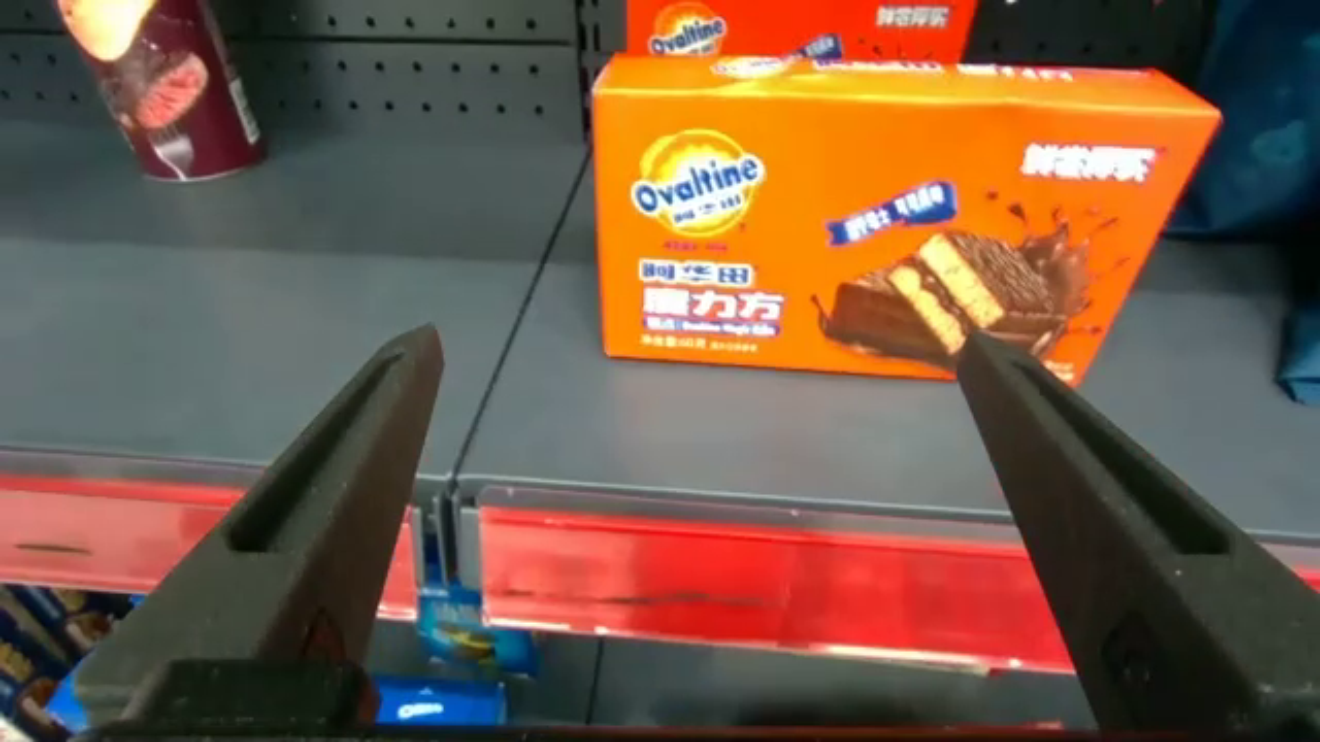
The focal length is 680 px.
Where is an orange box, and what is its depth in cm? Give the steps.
Pixel: (859, 209)
Opposite edges: (598, 207), (1157, 229)
Size in the image = √((1157 - 598)² + (229 - 207)²) = 559 px
True size ≈ 16.9 cm
Depth = focal length · true size / size in the image = 680 · 16.9 / 559 = 20.6 cm
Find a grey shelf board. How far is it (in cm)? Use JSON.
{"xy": [671, 433], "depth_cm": 22.6}
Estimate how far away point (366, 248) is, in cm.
32.1
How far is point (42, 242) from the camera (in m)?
0.33
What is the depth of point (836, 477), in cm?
21.2
